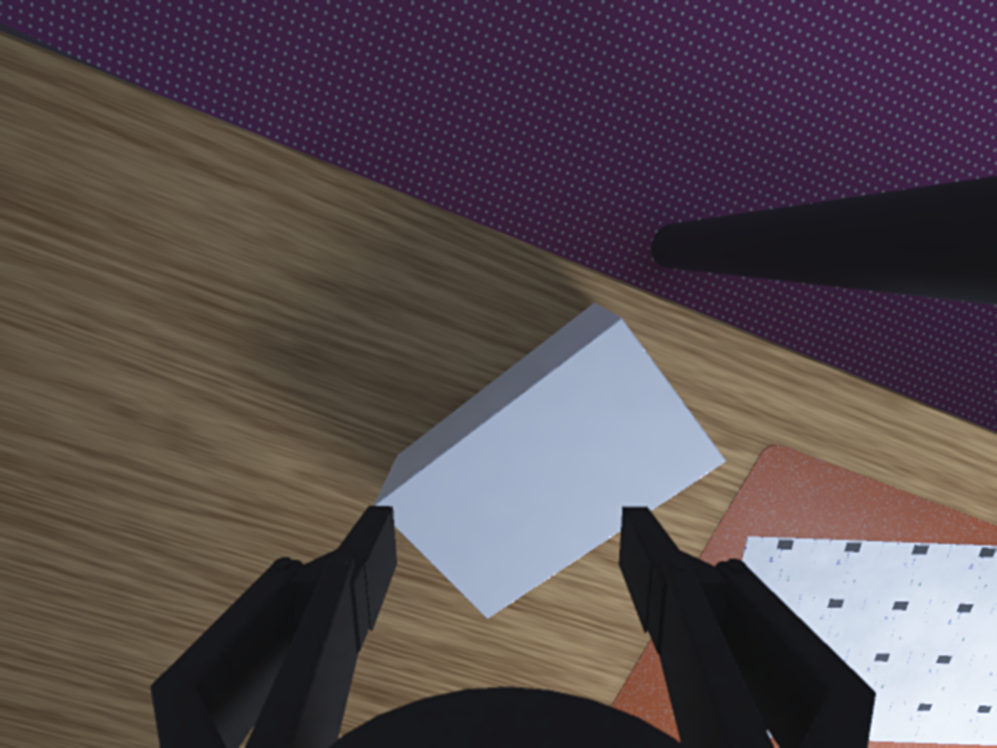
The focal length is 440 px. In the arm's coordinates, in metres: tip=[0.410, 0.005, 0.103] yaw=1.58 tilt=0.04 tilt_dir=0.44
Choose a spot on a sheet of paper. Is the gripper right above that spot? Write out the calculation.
Sheet of paper: at (900, 626)
Spot straight below the gripper: (503, 425)
Gap right in the picture ~ 0.331 m
Gap up in the picture ~ -0.214 m
Picture right, in the arm's axes = (cos(yaw), sin(yaw)) = (cos(1.58), sin(1.58)) = (-0.009, 1.000)
Picture up, in the arm's axes = (-sin(yaw), cos(yaw)) = (-1.000, -0.009)
Move = gap right * picture right + gap up * picture up = 0.331 * (-0.009, 1.000) + (-0.214) * (-1.000, -0.009) = (0.211, 0.333) m
Goal = tip + move = (0.410, 0.005) + (0.211, 0.333) = (0.621, 0.338) m
Length of the move = sqrt(0.211**2 + 0.333**2) = 0.394 m
Lined up (within 0.02 m)? 0.394 >= 0.02, so no
